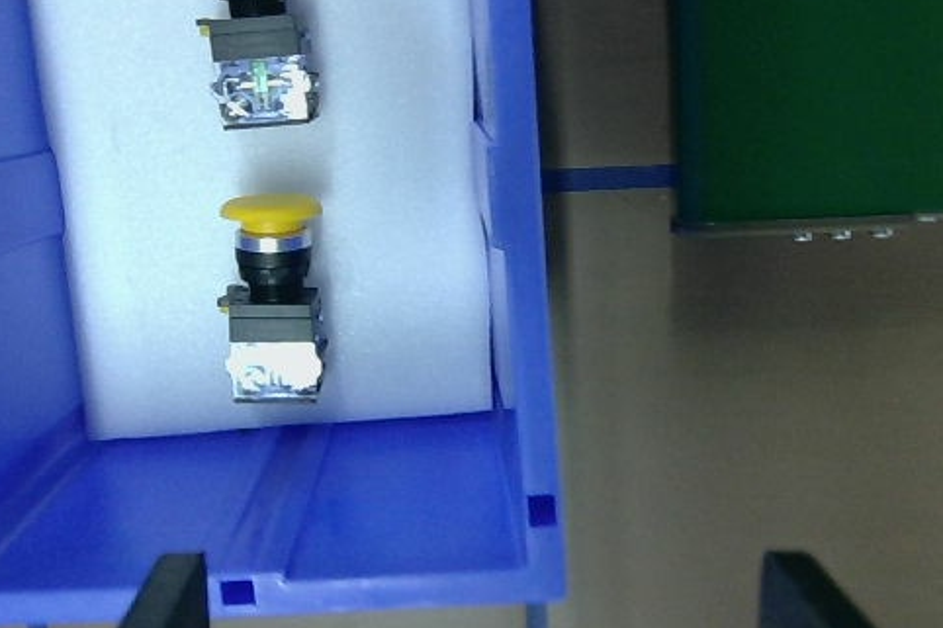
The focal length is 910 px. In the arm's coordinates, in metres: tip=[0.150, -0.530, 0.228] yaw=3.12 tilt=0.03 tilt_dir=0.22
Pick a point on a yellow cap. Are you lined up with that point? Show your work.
Yellow cap: pixel (270, 216)
Going straight down, the gripper lands at: (472, 323)
Error right in the image: about -0.074 m
Error up in the image: about 0.047 m
Image right, in the arm's axes = (cos(yaw), sin(yaw)) = (cos(3.12), sin(3.12)) = (-1.000, 0.022)
Image up, in the arm's axes = (-sin(yaw), cos(yaw)) = (-0.022, -1.000)
Move = error right * image right + error up * image up = -0.074 * (-1.000, 0.022) + 0.047 * (-0.022, -1.000) = (0.073, -0.049) m
New position = tip + move = (0.150, -0.530) + (0.073, -0.049) = (0.223, -0.579) m
Distance to move = sqrt(0.073^2 + (-0.049)^2) = 0.088 m
Lined up (within 0.02 m)? 0.088 >= 0.02, so no
